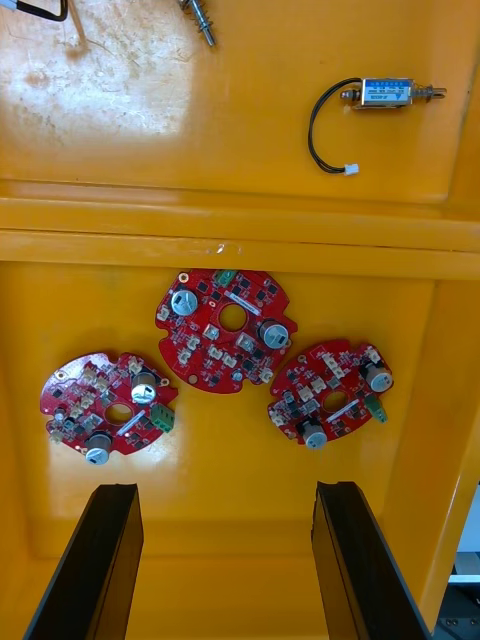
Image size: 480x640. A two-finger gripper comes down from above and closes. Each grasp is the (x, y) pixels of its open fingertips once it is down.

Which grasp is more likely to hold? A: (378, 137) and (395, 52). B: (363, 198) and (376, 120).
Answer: A

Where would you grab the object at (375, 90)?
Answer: [[388, 128], [395, 61]]

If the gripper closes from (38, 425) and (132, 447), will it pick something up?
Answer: Yes

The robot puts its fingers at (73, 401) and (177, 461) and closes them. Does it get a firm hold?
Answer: No

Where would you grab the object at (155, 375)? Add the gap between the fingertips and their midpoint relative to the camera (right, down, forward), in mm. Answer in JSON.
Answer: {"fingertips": [[85, 341], [178, 423]], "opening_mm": 90, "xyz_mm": [-68, 52, 277]}

